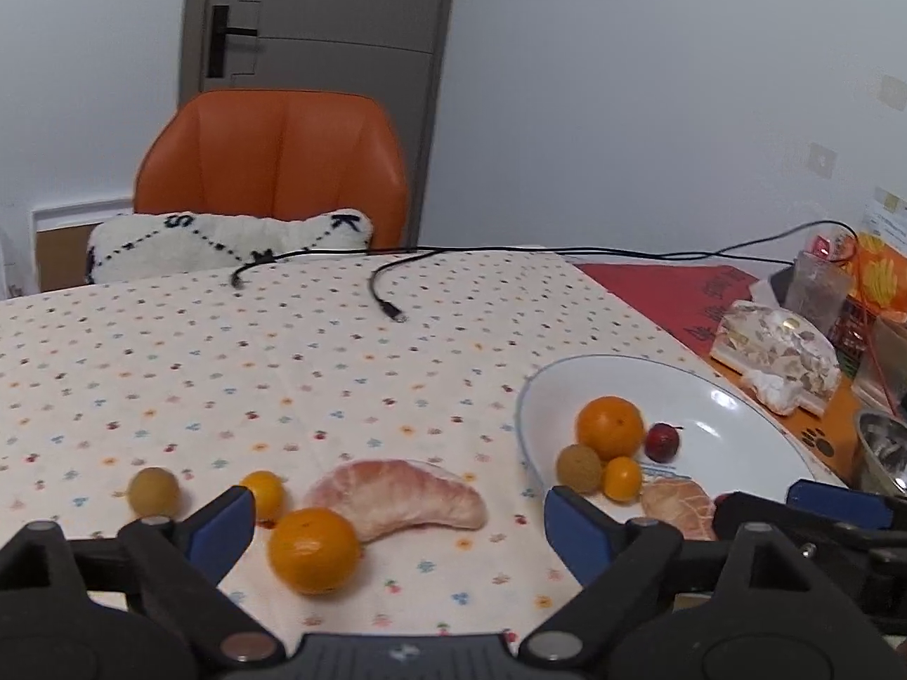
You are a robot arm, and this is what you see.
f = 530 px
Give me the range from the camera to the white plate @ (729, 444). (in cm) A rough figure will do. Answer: 31 centimeters
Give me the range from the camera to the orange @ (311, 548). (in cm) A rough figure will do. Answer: 20 centimeters
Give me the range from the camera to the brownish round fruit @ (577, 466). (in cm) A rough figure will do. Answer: 27 centimeters
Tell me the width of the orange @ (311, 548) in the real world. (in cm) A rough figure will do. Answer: 4 centimeters
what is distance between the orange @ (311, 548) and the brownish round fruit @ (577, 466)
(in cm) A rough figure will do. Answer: 15 centimeters
